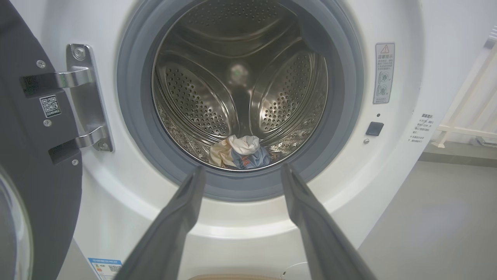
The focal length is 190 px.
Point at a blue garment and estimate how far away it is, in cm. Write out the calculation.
Position in the image: (254, 160)
Opposite edges: (233, 159), (269, 156)
Size in pixels = √((269 − 233)² + (159 − 156)²) = 36 px
Physical size ≈ 8.4 cm
Depth = focal length × physical size / size in pixels = 190 × 8.4 / 36 = 44.3 cm
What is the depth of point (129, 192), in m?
0.31
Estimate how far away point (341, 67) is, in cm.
24.3
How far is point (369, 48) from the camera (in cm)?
23.4
